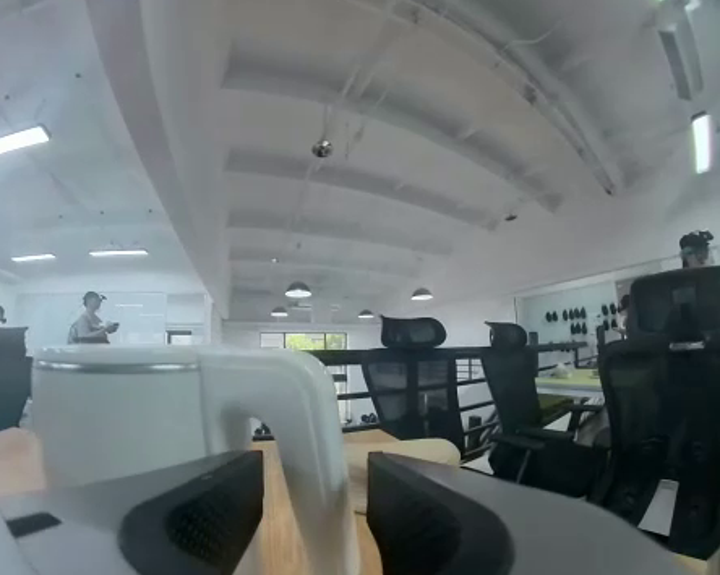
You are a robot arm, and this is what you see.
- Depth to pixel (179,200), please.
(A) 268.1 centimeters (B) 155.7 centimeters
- B
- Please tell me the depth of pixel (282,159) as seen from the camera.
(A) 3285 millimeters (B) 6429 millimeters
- A
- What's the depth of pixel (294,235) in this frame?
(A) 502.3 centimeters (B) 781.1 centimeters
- A
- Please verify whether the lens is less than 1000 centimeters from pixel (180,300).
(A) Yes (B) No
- A
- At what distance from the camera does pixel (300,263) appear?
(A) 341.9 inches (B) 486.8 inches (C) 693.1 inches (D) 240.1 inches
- D
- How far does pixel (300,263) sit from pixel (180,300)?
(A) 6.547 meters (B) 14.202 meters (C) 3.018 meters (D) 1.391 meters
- C
